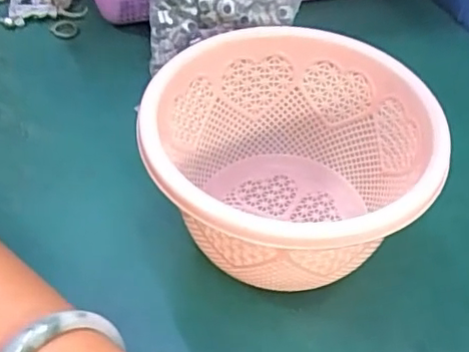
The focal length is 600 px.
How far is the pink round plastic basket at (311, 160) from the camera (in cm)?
32.3
